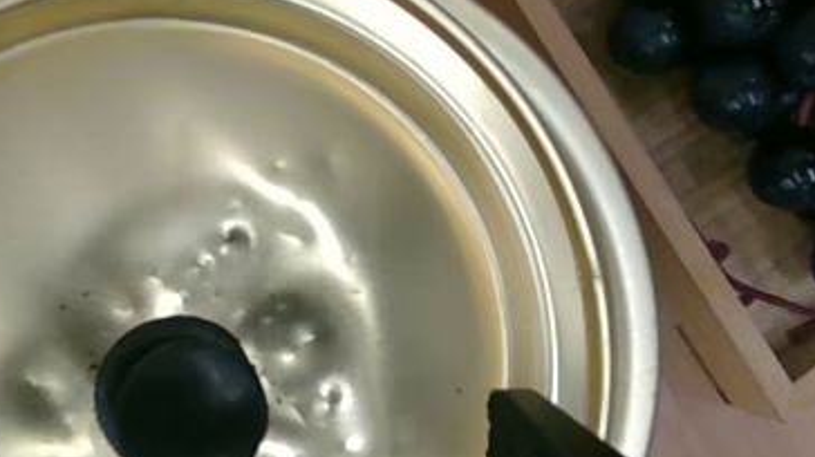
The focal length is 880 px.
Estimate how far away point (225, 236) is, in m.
0.160
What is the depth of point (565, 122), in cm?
17.4
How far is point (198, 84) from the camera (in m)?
0.163
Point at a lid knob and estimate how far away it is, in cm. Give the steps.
Position in the image: (180, 402)
Endpoints: (113, 446), (252, 363)
Size in pixels = sqrt((252 - 113)**2 + (446 - 363)**2) = 162 px
Real size ~ 2.5 cm
Distance from the camera = focal length * real size / size in pixels = 880 * 2.5 / 162 = 13.6 cm
